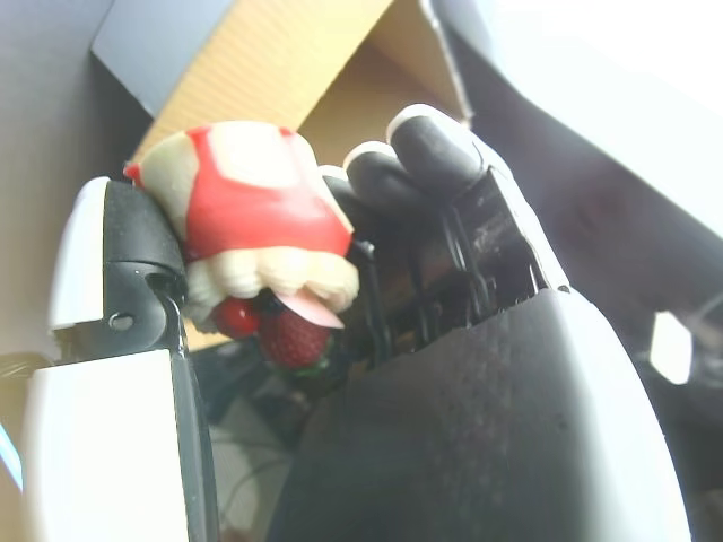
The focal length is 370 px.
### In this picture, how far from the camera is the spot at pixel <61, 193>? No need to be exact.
11 inches.

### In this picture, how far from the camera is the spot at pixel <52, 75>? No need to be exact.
9 inches.

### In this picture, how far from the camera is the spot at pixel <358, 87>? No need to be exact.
15 inches.

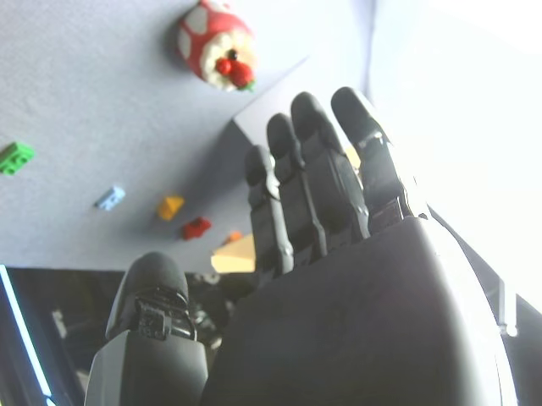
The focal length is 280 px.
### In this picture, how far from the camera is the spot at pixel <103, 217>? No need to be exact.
15 inches.

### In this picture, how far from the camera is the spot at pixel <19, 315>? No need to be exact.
21 inches.

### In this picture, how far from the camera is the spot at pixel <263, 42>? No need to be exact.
13 inches.

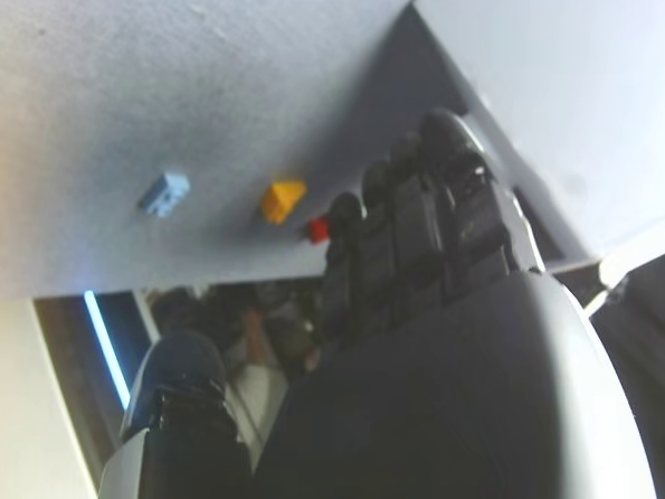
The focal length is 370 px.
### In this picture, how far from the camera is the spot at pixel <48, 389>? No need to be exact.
18 inches.

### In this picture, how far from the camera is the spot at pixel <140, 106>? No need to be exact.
8 inches.

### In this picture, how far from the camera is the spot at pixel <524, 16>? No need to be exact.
7 inches.

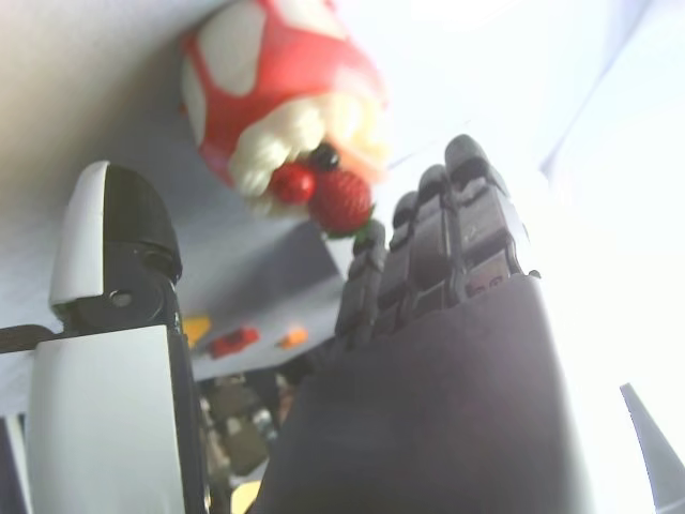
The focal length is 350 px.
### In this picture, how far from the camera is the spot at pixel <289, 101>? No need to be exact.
4 inches.

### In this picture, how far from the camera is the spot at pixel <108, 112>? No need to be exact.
5 inches.

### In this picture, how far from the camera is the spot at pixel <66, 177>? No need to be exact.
5 inches.

